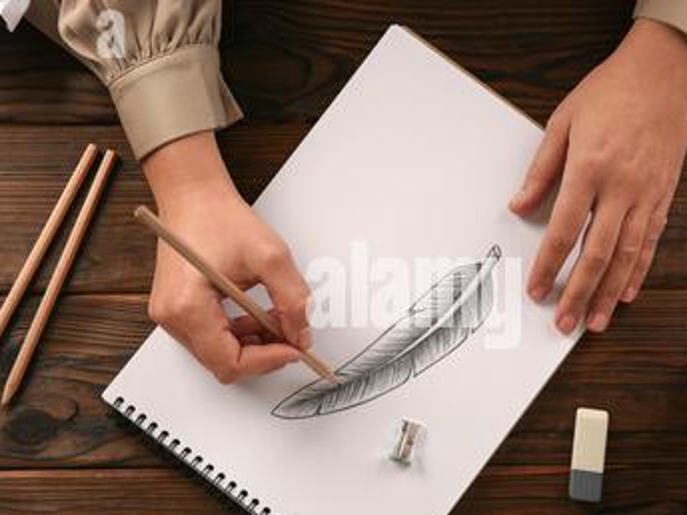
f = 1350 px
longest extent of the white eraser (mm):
58
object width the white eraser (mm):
19
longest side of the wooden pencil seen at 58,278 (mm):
180
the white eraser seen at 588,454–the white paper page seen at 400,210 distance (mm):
200
